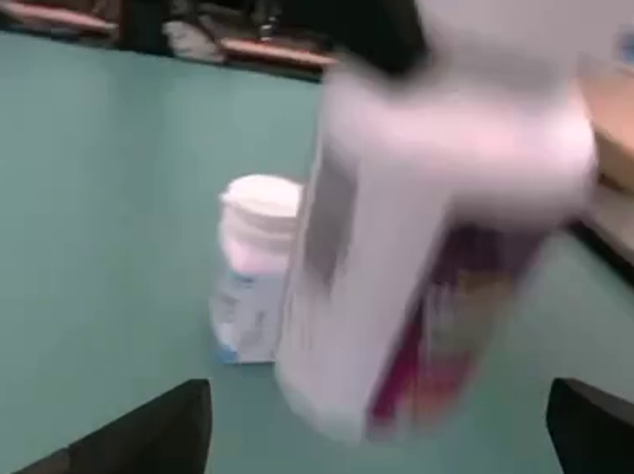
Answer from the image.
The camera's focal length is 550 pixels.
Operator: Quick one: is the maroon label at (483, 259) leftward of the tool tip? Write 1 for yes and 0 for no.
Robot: 0
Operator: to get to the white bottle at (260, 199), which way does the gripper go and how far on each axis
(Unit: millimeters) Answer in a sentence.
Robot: Move 40 millimeters left, 14 millimeters up and 147 millimeters forward.
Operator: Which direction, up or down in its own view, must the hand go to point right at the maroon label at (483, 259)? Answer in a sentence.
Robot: It's up.
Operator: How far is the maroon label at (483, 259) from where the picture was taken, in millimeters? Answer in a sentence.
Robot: Its depth is about 119 millimeters.
